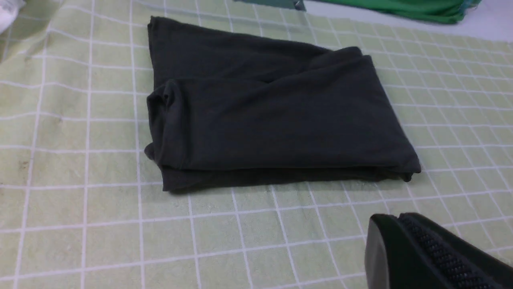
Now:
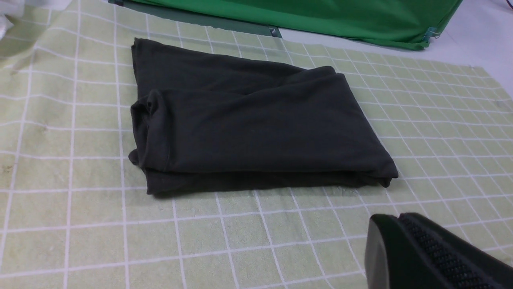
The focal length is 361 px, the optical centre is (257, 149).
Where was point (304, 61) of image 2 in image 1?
[328, 38]
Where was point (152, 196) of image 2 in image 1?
[168, 192]
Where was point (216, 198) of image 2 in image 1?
[232, 194]
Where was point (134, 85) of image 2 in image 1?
[151, 69]
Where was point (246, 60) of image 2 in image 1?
[266, 40]
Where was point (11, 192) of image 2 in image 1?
[28, 189]
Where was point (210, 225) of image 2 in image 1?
[225, 223]
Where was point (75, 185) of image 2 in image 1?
[91, 181]
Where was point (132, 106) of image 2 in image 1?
[148, 98]
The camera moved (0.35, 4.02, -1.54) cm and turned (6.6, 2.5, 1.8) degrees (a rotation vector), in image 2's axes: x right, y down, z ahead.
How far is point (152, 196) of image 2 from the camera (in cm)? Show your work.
In image 1: (168, 192)
Lens distortion: small
Without the rotation = (168, 192) rotated by (-6.6, -2.5, -1.8) degrees = (151, 239)
Parallax in y = 239 - 196 = 43 px
Pixels from centre = 239 - 149 = 90 px
Depth = (focal length * move down - pixels from centre * move ahead) / parallax = (361 * 4.02 - 90 * (-1.54)) / 43 = (1451.22 - (-138.6)) / 43 = 1589.82 / 43 = 37.0 cm
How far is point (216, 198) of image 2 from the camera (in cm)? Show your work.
In image 1: (232, 194)
Lens distortion: small
Without the rotation = (232, 194) rotated by (-6.6, -2.5, -1.8) degrees = (218, 238)
Parallax in y = 238 - 198 = 40 px
Pixels from centre = 238 - 149 = 89 px
Depth = (focal length * move down - pixels from centre * move ahead) / parallax = (361 * 4.02 - 89 * (-1.54)) / 40 = (1451.22 - (-137.06)) / 40 = 1588.28 / 40 = 39.7 cm
